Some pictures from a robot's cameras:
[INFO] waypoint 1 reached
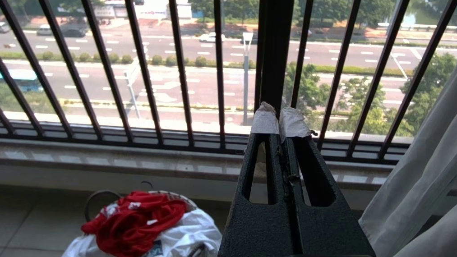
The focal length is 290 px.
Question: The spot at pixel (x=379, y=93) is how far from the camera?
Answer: 97.3 cm

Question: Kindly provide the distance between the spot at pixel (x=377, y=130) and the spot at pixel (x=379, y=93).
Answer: 18.5 cm

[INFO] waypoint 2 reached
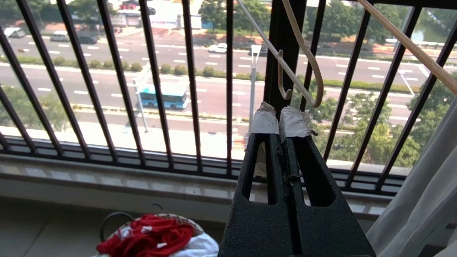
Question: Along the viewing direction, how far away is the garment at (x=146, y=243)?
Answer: 95.6 cm

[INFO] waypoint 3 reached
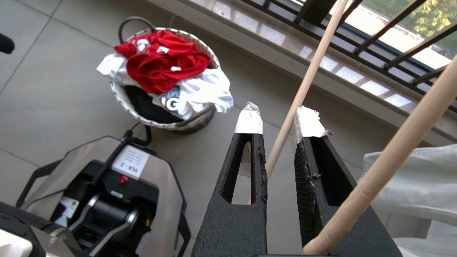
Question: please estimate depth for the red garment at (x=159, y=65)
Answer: 95.2 cm

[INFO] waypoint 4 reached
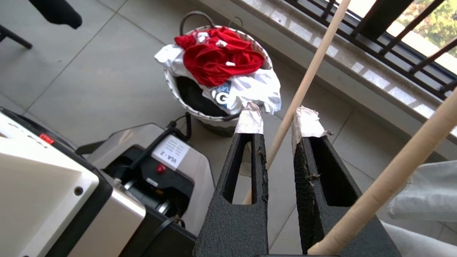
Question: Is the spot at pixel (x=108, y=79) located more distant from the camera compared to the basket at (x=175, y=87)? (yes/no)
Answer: yes

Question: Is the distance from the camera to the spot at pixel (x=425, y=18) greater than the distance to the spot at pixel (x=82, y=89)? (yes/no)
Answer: no

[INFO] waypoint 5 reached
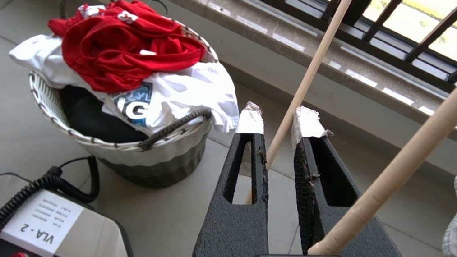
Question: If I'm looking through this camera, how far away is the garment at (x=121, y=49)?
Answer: 57.3 cm

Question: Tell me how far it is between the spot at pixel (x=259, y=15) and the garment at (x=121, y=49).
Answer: 41.4 cm

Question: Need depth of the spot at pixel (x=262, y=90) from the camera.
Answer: 101.0 cm

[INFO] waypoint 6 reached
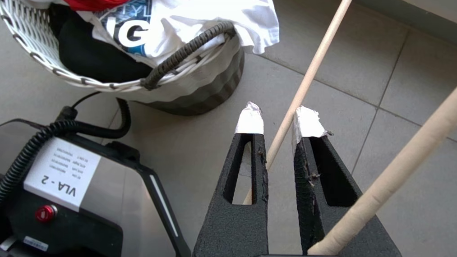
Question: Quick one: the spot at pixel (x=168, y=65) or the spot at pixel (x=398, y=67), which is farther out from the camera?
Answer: the spot at pixel (x=398, y=67)

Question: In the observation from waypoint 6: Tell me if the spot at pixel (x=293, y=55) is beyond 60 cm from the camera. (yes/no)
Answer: yes

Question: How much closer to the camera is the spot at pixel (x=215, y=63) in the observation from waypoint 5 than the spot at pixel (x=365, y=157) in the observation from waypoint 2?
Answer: 51.6 cm

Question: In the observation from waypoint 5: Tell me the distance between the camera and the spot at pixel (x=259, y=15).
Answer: 81.7 cm

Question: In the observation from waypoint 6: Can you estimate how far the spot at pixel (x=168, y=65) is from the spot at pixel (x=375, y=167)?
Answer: 58.4 cm

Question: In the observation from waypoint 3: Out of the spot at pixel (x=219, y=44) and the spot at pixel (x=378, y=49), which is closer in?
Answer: the spot at pixel (x=378, y=49)

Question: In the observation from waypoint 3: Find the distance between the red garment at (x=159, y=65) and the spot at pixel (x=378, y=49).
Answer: 79.0 cm

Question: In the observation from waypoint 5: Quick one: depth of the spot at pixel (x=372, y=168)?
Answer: 95.8 cm

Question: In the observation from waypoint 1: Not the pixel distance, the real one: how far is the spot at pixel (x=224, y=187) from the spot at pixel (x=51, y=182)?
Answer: 76.3 cm

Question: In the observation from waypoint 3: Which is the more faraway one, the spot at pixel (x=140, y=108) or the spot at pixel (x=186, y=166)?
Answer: the spot at pixel (x=186, y=166)

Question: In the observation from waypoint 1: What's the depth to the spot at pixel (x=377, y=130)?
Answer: 109.4 cm

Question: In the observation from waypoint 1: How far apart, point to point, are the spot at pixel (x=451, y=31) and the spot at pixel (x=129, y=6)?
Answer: 93.2 cm

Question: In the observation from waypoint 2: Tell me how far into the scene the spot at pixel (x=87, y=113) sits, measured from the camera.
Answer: 122.0 cm

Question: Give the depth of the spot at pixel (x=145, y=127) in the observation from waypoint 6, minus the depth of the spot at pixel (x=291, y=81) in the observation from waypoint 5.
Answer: -14.6 cm

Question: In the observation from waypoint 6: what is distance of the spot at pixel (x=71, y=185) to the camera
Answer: 49.9 cm

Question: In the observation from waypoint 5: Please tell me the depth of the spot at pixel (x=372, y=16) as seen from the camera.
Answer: 76.3 cm

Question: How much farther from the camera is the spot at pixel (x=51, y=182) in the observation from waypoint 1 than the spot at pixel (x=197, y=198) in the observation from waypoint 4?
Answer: 33.3 cm

